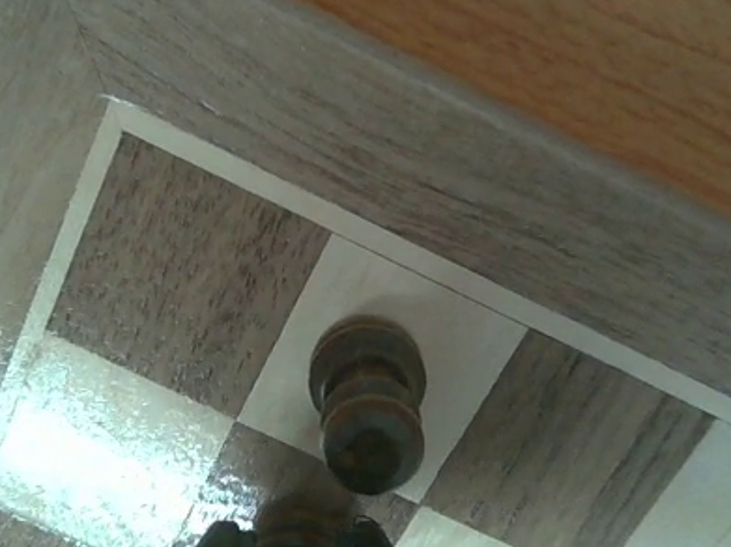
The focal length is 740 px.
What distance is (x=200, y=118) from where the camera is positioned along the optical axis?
9.2 cm

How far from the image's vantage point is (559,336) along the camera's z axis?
0.331 feet

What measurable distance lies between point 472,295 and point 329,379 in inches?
0.88

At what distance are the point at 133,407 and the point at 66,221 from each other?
2.8 cm

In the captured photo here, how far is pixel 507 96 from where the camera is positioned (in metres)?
0.117

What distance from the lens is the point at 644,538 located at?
10.9 centimetres

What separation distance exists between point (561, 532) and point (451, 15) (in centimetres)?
7.9

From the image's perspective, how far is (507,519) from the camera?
0.108 meters

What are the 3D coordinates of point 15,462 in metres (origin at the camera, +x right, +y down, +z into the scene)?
(-0.052, 0.028, 0.104)

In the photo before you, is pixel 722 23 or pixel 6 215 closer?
pixel 6 215

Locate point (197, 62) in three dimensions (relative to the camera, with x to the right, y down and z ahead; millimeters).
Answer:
(-21, -26, 91)

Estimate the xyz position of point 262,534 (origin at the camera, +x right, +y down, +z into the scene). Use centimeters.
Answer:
(-1.5, 3.8, 10.4)

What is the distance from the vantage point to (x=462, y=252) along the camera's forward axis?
0.098m

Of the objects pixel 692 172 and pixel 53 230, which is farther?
pixel 692 172

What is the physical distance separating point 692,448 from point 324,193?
0.063m

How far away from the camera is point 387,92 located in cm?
9.2

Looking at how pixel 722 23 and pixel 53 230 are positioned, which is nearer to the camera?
pixel 53 230

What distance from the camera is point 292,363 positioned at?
10.1cm

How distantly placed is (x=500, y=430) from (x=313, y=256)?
36mm

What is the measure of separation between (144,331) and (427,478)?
0.046 metres

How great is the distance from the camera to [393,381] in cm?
8.2
